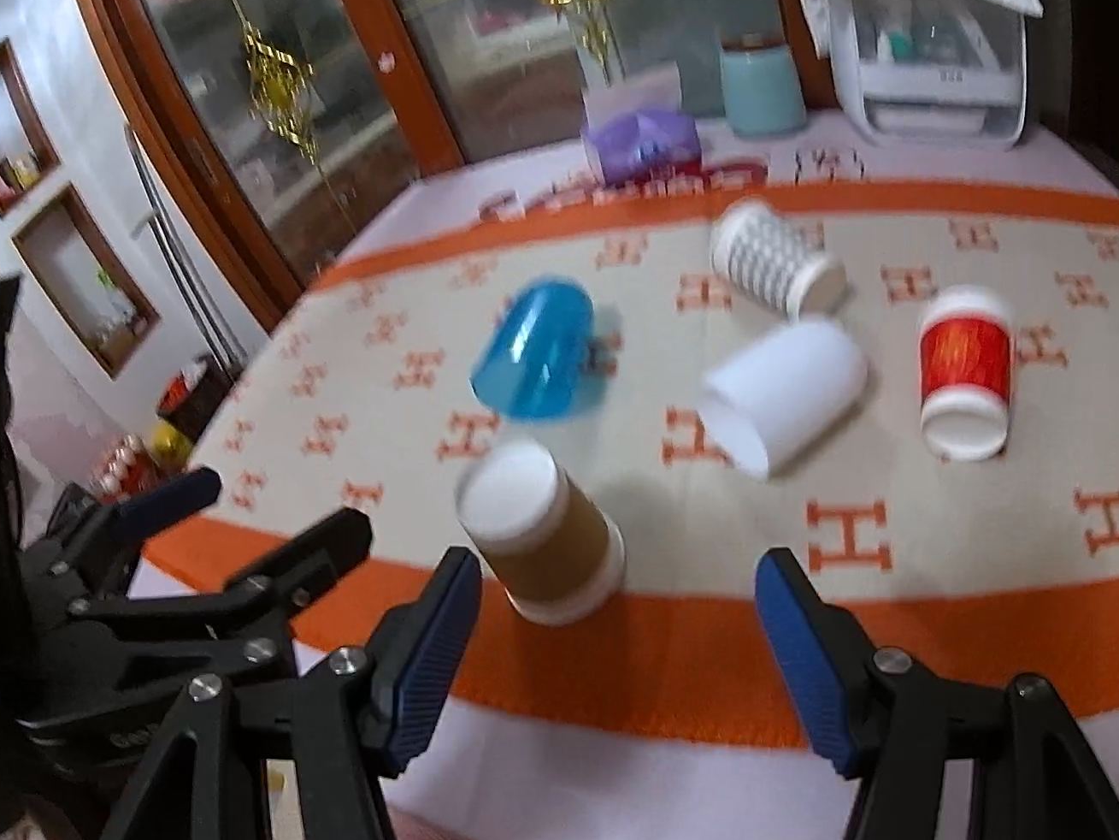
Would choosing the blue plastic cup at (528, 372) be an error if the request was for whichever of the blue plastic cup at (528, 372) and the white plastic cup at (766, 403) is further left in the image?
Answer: No.
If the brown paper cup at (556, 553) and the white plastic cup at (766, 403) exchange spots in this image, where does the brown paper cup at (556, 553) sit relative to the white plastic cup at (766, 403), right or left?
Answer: Right.
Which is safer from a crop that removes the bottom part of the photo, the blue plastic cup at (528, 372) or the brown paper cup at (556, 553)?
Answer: The blue plastic cup.
